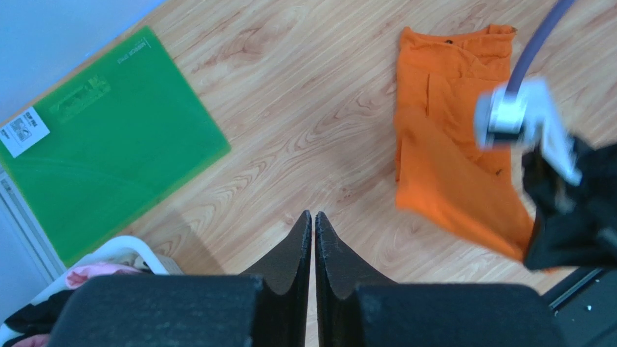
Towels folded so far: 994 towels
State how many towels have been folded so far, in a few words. 994 towels
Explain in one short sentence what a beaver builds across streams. A beaver builds dams from branches and mud.
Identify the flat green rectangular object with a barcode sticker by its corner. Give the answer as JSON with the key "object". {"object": "green mat or board"}
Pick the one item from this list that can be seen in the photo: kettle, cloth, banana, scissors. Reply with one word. Cloth
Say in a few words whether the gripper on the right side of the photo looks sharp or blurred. Blurred, likely from motion
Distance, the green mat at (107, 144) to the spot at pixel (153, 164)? About 84 millimetres.
